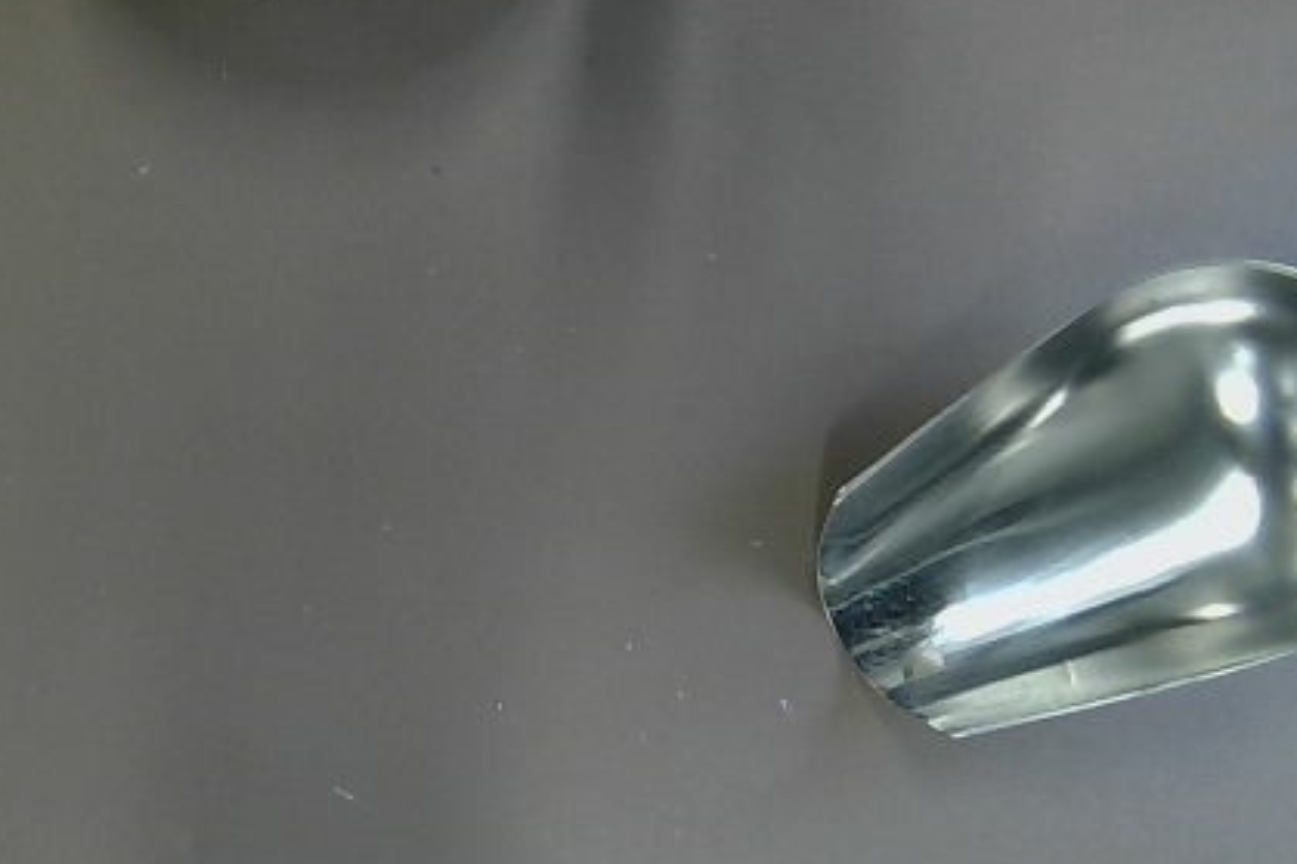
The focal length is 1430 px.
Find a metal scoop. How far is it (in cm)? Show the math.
Pixel: (1125, 500)
Opposite edges: (1171, 275), (1295, 648)
Size in pixels = √((1295 − 1171)² + (648 − 275)²) = 393 px
Physical size ≈ 9.7 cm
Depth = focal length × physical size / size in pixels = 1430 × 9.7 / 393 = 35.3 cm
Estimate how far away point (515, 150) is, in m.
0.383
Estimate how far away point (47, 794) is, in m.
0.377
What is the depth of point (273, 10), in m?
0.384
